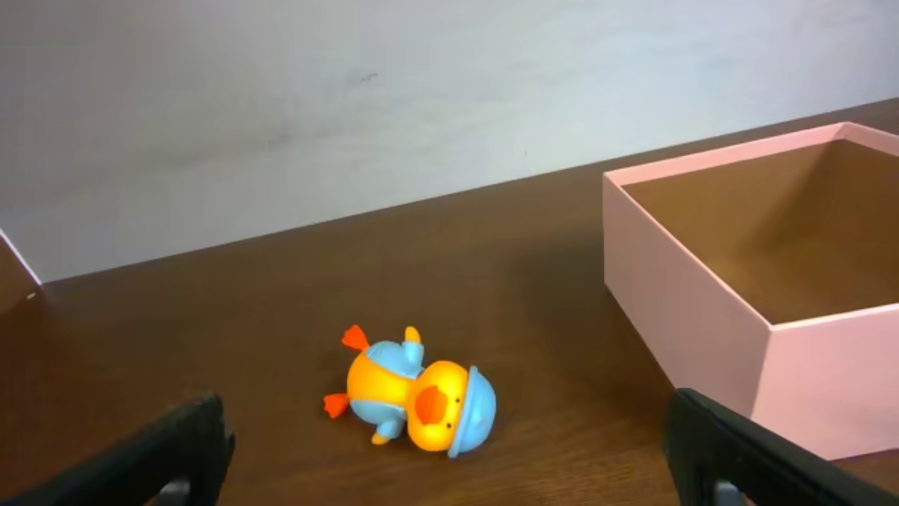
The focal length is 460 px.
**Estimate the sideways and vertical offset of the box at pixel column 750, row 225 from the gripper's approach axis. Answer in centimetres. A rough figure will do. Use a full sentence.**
To center the box at pixel column 750, row 225 on the tool axis, the gripper moves 24 centimetres to the right and 7 centimetres down.

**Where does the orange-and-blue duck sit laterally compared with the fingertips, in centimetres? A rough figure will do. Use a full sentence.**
I need to move sideways to line up with the orange-and-blue duck, and the move is 1 centimetre to the left.

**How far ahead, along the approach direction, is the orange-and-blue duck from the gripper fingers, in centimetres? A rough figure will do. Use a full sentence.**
The approach-axis offset between the TCP and the orange-and-blue duck is 13 centimetres.

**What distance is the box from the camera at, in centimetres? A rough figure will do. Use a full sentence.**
The photo places the box at a depth of 36 centimetres.

